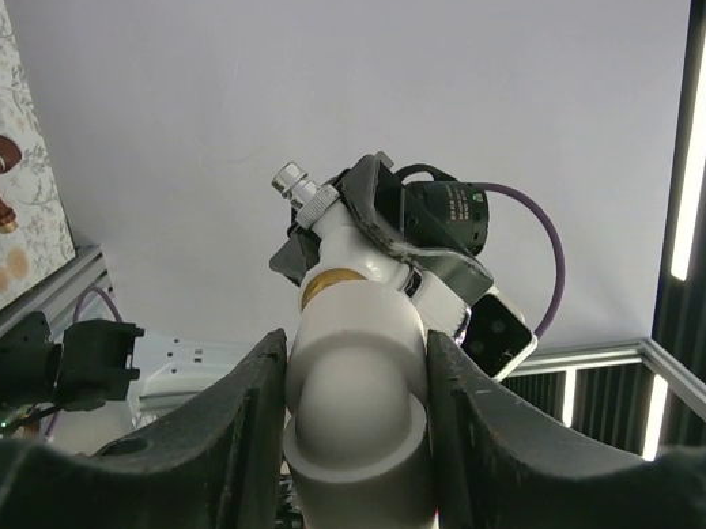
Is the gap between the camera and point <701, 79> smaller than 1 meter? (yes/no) No
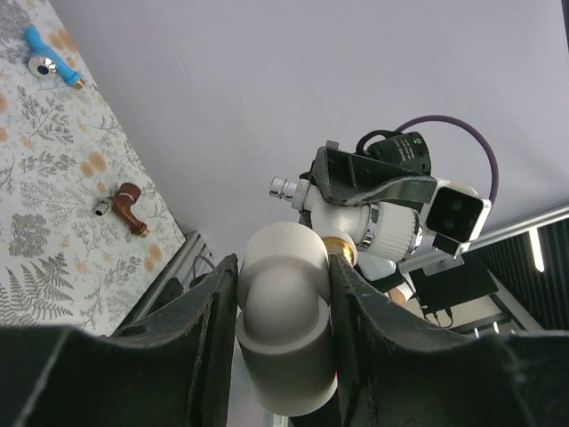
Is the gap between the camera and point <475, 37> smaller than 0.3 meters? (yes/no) No
